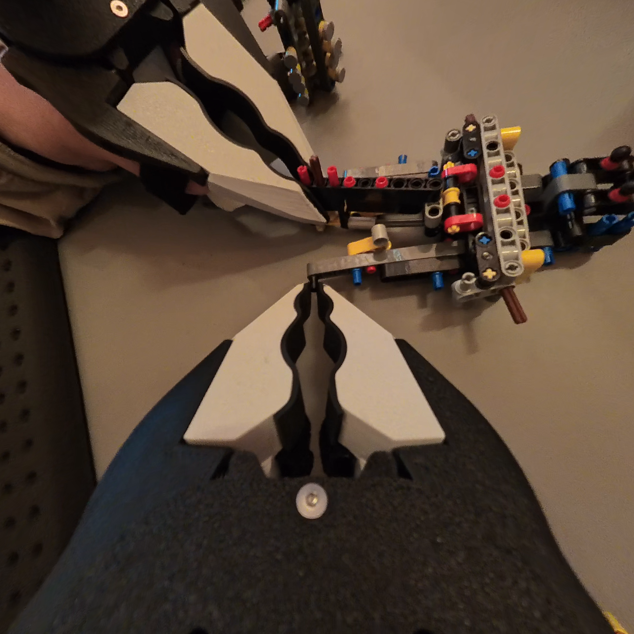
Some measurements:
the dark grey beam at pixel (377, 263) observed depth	14.0 centimetres
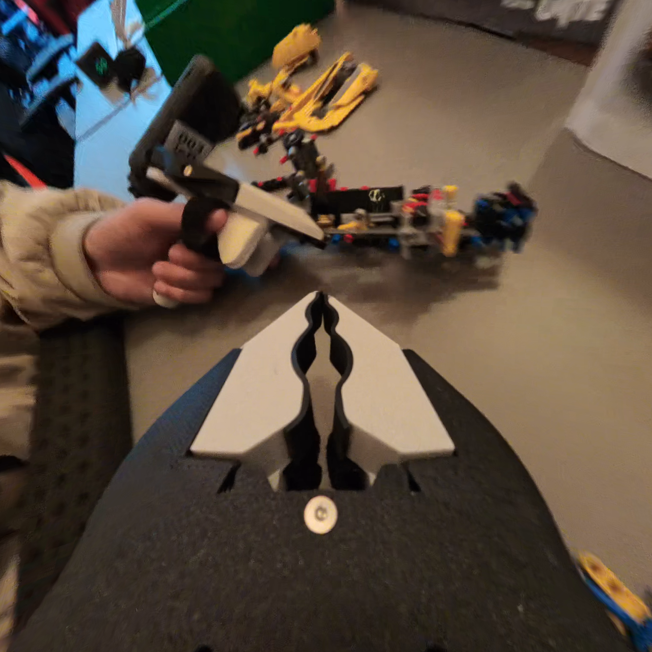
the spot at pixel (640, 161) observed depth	18.1 centimetres
